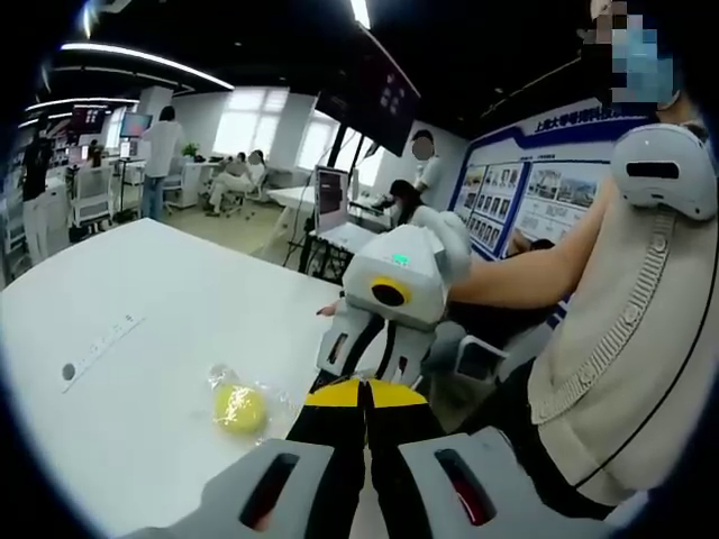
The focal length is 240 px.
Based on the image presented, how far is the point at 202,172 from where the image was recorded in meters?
3.195

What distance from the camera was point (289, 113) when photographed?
3940mm

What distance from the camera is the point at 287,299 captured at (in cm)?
61.2

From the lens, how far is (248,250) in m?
2.518

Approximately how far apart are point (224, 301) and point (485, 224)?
9.626 ft

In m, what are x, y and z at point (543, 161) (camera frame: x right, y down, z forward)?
(1.678, -1.020, 1.599)

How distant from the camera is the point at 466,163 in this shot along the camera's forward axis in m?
3.824

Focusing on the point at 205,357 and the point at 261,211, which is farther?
the point at 261,211

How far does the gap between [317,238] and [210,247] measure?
397 mm

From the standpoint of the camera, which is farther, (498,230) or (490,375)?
(498,230)

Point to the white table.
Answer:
[135,371]

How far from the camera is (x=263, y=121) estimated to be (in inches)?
155.29

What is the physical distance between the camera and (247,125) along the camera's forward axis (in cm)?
392.6

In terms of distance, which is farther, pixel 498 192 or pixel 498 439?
pixel 498 192

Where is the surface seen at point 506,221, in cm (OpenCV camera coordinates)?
(151.7, -51.3, 220.2)

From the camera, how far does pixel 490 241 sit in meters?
2.486

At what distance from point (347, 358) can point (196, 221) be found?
364.2 cm

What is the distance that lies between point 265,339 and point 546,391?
49.2cm
